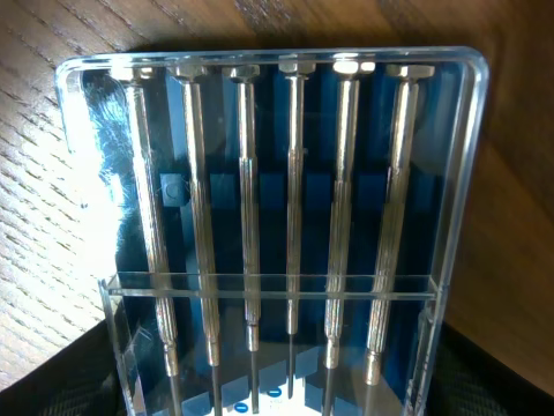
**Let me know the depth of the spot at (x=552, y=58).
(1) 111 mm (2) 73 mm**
(2) 73 mm

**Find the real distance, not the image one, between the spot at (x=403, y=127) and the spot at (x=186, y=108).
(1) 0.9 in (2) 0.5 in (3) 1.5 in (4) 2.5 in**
(3) 1.5 in

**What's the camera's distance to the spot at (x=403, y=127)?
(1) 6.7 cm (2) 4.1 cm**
(1) 6.7 cm

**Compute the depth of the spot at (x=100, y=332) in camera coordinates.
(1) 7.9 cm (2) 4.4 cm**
(1) 7.9 cm

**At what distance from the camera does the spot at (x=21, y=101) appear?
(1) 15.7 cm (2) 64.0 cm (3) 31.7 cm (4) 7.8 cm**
(4) 7.8 cm

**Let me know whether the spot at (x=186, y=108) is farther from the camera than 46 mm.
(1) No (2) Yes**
(2) Yes

